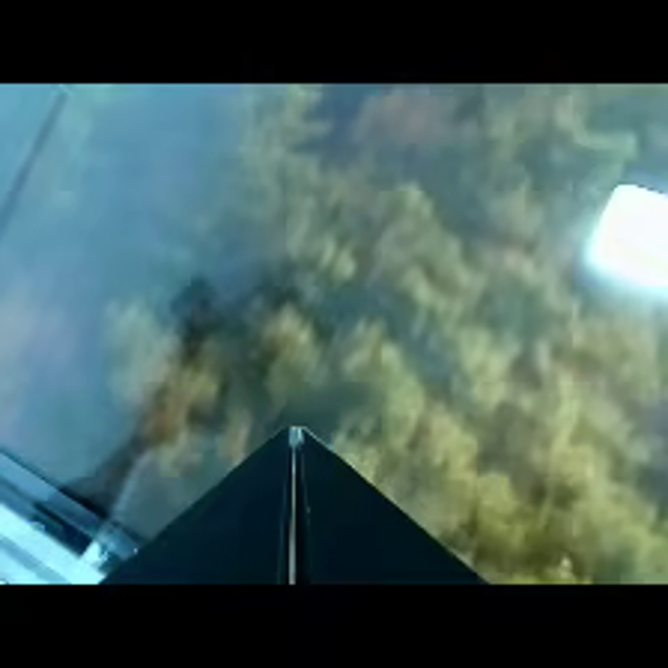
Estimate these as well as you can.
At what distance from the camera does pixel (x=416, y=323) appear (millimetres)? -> 358
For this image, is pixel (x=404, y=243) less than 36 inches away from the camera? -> Yes
